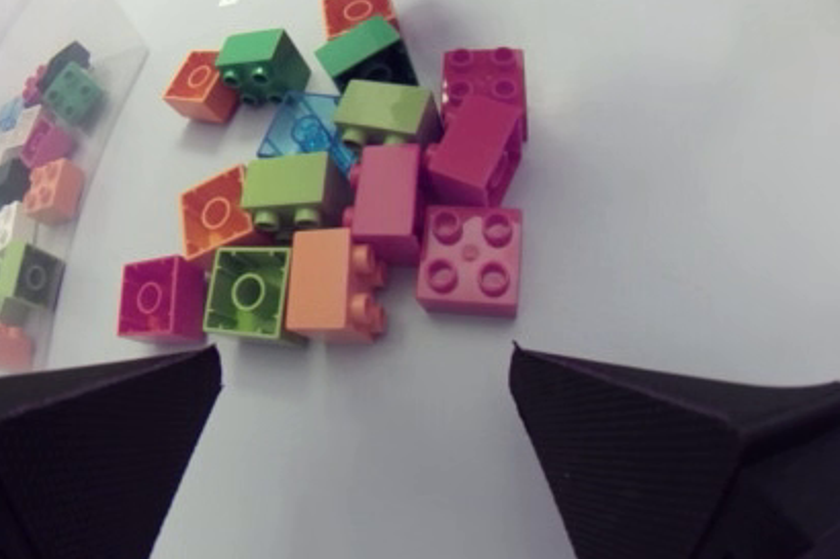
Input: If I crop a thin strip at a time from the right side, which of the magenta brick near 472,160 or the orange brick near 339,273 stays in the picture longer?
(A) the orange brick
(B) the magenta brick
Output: A
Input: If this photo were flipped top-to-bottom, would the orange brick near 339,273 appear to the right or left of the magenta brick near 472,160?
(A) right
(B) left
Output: B
